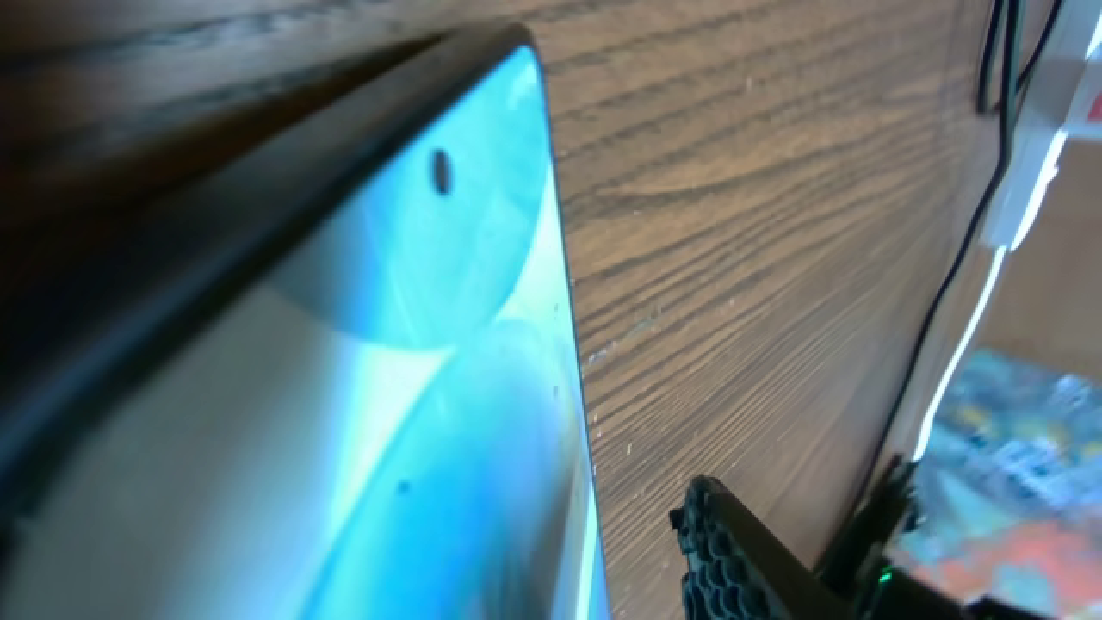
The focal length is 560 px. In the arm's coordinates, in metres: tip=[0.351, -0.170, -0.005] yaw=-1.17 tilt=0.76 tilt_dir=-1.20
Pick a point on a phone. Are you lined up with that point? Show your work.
Phone: at (328, 467)
Going straight down, the gripper lands at: (544, 508)
Error right in the picture ≈ -0.034 m
Error up in the picture ≈ 0.034 m
Picture right, in the arm's axes = (cos(yaw), sin(yaw)) = (cos(-1.17), sin(-1.17)) = (0.390, -0.921)
Picture up, in the arm's axes = (-sin(yaw), cos(yaw)) = (0.921, 0.390)
Move = error right × picture right + error up × picture up = -0.034 × (0.390, -0.921) + 0.034 × (0.921, 0.390) = (0.018, 0.045) m
Target = tip + move = (0.351, -0.170) + (0.018, 0.045) = (0.369, -0.125) m
Distance to move = √(0.018² + 0.045²) = 0.048 m
Lined up (within 0.02 m)? 0.048 ≥ 0.02, so no
